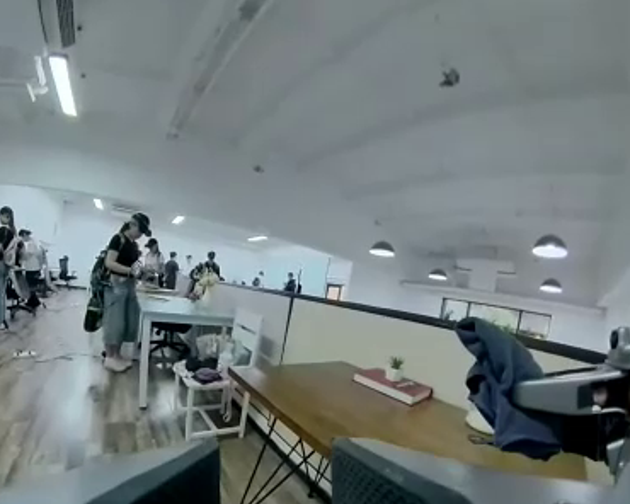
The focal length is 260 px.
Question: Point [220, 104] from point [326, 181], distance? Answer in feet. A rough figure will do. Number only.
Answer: 8

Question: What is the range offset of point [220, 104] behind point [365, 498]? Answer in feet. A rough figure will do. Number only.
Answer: 11

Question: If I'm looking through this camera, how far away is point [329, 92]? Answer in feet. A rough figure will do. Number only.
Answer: 10

